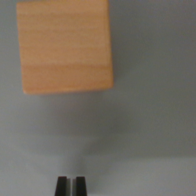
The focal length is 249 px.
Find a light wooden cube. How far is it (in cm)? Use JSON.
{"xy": [64, 47], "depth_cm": 11.9}
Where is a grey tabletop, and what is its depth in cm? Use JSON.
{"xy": [156, 135], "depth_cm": 16.3}
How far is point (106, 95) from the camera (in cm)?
16.3
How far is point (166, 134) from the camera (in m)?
0.163
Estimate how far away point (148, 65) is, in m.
0.162
